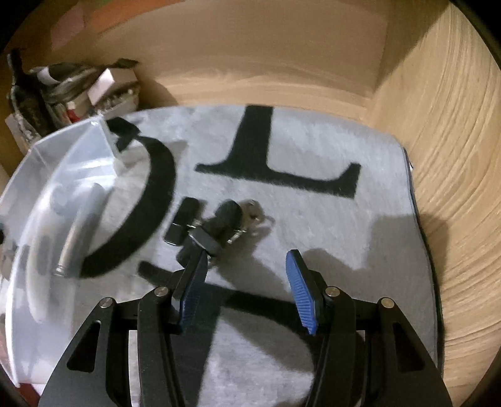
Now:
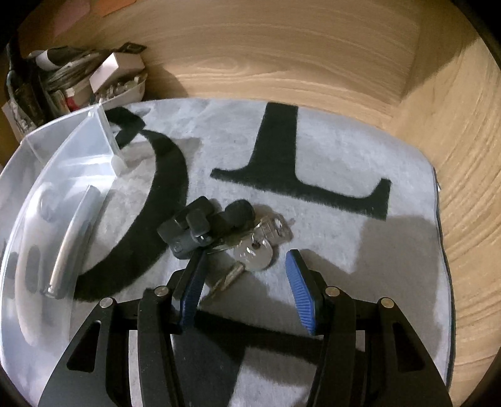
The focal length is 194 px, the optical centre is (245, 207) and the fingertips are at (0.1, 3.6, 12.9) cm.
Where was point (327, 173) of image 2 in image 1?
[297, 161]
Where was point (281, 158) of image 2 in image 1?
[255, 151]
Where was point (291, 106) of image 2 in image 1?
[267, 107]
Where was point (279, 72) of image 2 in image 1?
[258, 77]
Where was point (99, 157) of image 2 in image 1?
[101, 160]
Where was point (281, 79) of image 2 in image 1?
[260, 83]
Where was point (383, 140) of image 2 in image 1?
[352, 130]
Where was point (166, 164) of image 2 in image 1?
[158, 163]
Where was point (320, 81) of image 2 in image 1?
[296, 82]
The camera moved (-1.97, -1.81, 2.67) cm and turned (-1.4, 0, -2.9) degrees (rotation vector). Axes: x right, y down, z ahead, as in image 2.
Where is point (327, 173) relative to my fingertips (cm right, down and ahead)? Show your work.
In image 1: (297, 161)
Lens distortion: too large to triangulate
Depth by eye: about 16.6 cm
Right of the camera: about 7.6 cm
Down from the camera: about -3.2 cm
From the fingertips = (right, down, depth) - fingertips = (7.6, -3.2, 16.6) - (0.1, 3.6, 12.9) = (7.5, -6.8, 3.7) cm
Between the fingers? no
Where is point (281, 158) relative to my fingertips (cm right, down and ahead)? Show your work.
In image 1: (255, 151)
Lens distortion: small
With the camera's turn undone = (255, 151) rotated by (1.4, 0, 2.9) degrees = (258, 146)
Shift in x = 258 - 281 = -23 px
Pixels from centre = 258 - 245 = 13 px
Depth = (focal length * move right - pixels from centre * move ahead) / shift = (194 * (-1.97) - 13 * 2.67) / (-23) = (-382.18 - 34.71) / (-23) = -416.89 / (-23) = 18.1 cm
Right of the camera: about 3.4 cm
Down from the camera: about -4.8 cm
From the fingertips = (right, down, depth) - fingertips = (3.4, -4.8, 18.1) - (0.1, 3.6, 12.9) = (3.3, -8.4, 5.2) cm
Between the fingers? no
